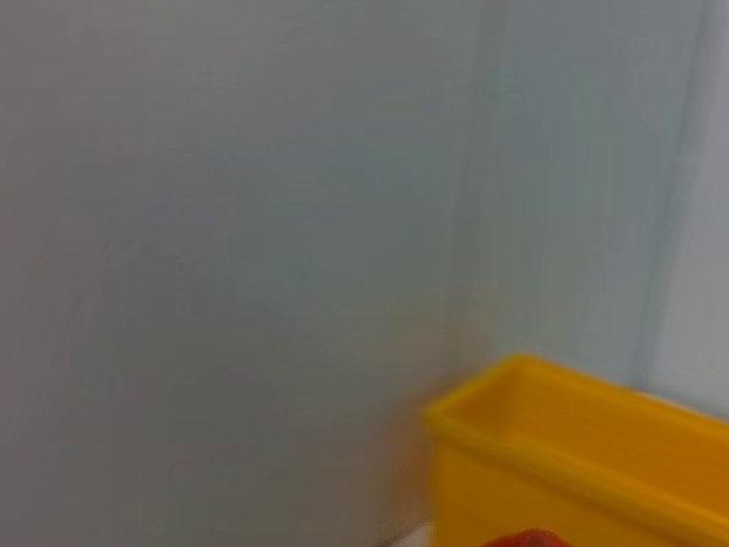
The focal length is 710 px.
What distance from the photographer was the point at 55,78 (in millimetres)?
235

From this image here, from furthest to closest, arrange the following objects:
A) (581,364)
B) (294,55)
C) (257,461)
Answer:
1. (581,364)
2. (257,461)
3. (294,55)

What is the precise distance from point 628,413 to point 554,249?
0.425ft

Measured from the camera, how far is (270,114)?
0.30 meters

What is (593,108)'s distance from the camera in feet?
1.73

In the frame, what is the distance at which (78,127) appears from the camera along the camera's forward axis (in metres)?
0.24

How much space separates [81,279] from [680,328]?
0.71 meters

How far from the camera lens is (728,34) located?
2.320ft

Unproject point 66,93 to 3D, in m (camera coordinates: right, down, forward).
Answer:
(-0.098, -0.060, 0.238)

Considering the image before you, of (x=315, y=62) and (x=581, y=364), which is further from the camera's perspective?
(x=581, y=364)

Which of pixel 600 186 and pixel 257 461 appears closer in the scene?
pixel 257 461

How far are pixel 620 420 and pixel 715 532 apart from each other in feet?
0.50

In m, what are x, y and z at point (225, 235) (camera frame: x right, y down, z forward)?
(-0.058, -0.016, 0.300)

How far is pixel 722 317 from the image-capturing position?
2.534 ft

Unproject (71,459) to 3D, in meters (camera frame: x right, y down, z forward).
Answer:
(-0.114, 0.073, 0.280)

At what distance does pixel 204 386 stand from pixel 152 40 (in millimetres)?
146

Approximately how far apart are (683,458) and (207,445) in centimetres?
31.6

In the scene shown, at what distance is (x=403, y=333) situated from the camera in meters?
0.42

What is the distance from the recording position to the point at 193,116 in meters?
0.27

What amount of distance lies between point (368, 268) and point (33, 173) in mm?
180

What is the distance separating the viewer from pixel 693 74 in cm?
66.3

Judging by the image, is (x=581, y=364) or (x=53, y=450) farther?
(x=581, y=364)

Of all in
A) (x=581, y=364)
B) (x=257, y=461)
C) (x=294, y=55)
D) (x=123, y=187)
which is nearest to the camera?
(x=123, y=187)
